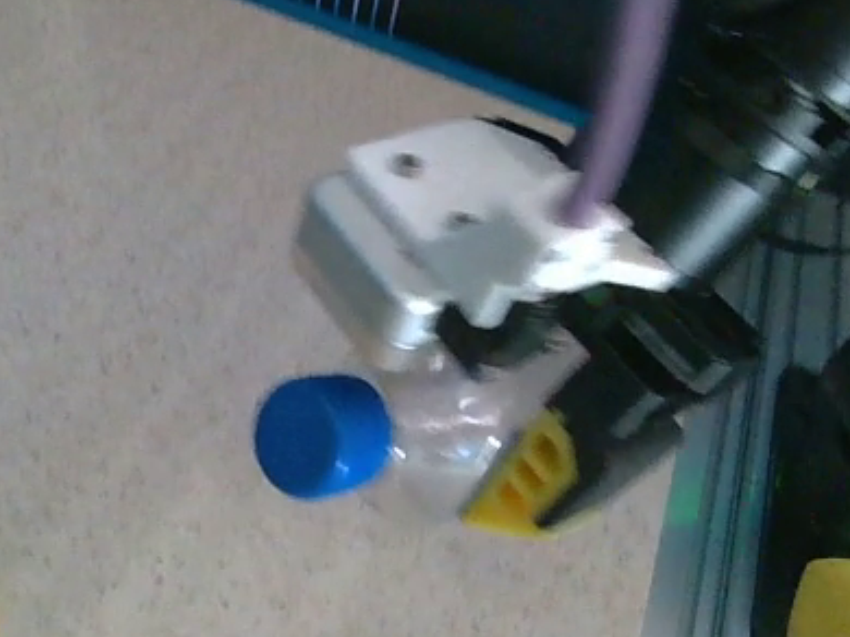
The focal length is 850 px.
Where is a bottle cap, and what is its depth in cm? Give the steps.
Position in the image: (323, 428)
Edge pixels: (256, 437), (391, 437)
Span in pixels = 391 - 256 = 135 px
Real span ≈ 3.3 cm
Depth = focal length · real span / span in pixels = 850 · 3.3 / 135 = 20.8 cm
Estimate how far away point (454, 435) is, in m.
0.226
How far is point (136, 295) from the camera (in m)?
0.520
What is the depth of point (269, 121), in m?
0.651
